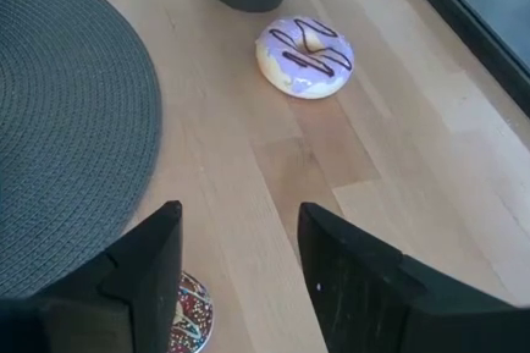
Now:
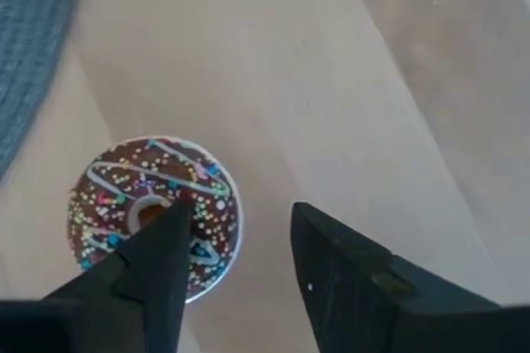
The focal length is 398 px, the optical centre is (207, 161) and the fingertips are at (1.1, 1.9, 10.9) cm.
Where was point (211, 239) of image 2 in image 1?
[199, 324]
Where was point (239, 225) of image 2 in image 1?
[216, 323]
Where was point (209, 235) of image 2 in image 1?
[199, 322]
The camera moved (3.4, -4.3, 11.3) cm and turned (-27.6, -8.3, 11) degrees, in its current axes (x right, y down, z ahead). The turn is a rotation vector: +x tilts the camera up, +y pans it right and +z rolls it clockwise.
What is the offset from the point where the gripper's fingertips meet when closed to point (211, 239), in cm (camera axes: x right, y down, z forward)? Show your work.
Match in image 1: (199, 324)
Lens distortion: small
With the camera's turn undone = (199, 324) rotated by (27.6, 8.3, -11) degrees = (268, 118)
Parallax in y = 118 - 239 = -121 px
Pixels from centre = 118 - 161 = -43 px
Depth = (focal length * move down - pixels from centre * move ahead) / parallax = (398 * (-4.3) - (-43) * 11.3) / (-121) = (-1711.4 - (-485.9)) / (-121) = -1225.5 / (-121) = 10.1 cm
Right of the camera = (x - centre x) * depth / focal length = (211 - 207) * 10.1 / 398 = 0.1 cm
Down from the camera = (y - centre y) * depth / focal length = (239 - 161) * 10.1 / 398 = 2.0 cm
Offset = (right, down, depth) - fingertips = (0.1, 2.0, 10.1) - (1.1, 1.9, 10.9) = (-1.0, 0.1, -0.8) cm
If I closed now, would that point be between the fingertips? yes
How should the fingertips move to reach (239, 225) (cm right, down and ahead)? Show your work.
Match in image 1: (216, 323)
Lens distortion: small
With the camera's turn undone = (216, 323) rotated by (27.6, 8.3, -11) degrees = (284, 115)
Parallax in y = 115 - 225 = -110 px
Pixels from centre = 115 - 161 = -46 px
Depth = (focal length * move down - pixels from centre * move ahead) / parallax = (398 * (-4.3) - (-46) * 11.3) / (-110) = (-1711.4 - (-519.8)) / (-110) = -1191.6 / (-110) = 10.8 cm
Right of the camera = (x - centre x) * depth / focal length = (239 - 207) * 10.8 / 398 = 0.9 cm
Down from the camera = (y - centre y) * depth / focal length = (225 - 161) * 10.8 / 398 = 1.7 cm
Offset = (right, down, depth) - fingertips = (0.9, 1.7, 10.8) - (1.1, 1.9, 10.9) = (-0.2, -0.2, -0.1) cm
If I closed now, would that point be between the fingertips? yes
